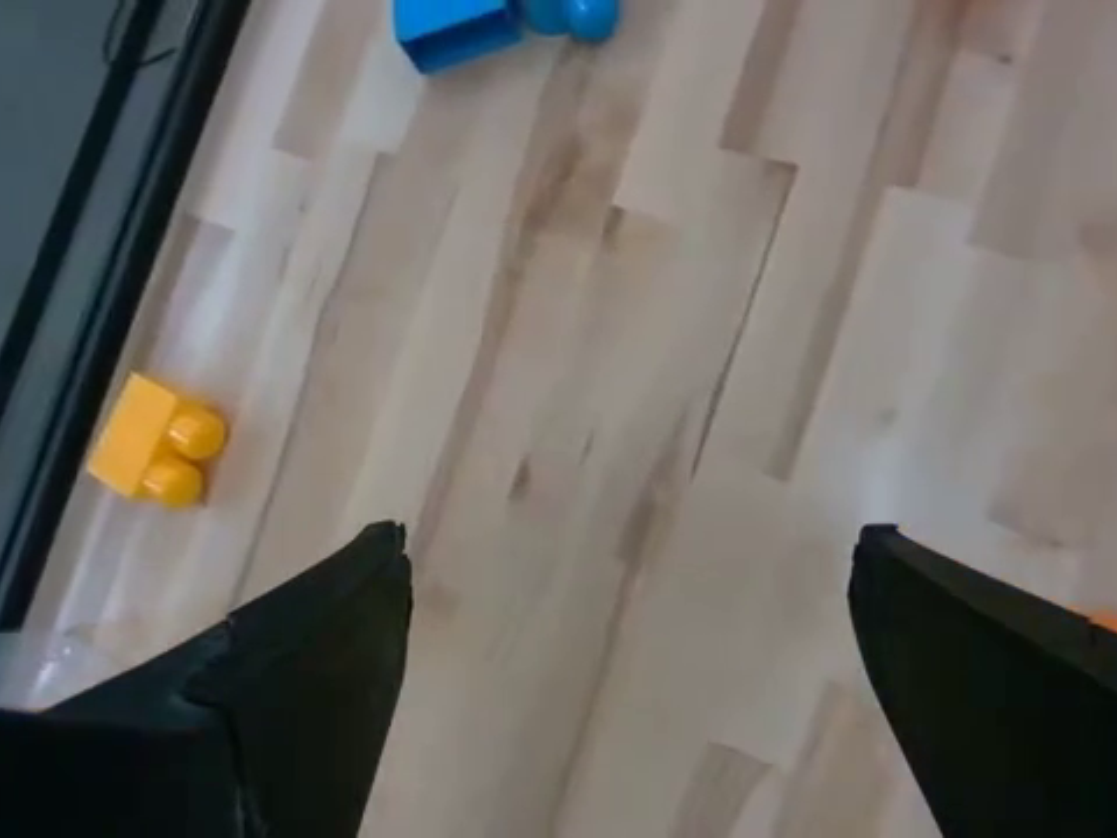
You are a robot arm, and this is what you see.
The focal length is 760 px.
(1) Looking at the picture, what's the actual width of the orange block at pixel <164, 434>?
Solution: 5.2 cm or so.
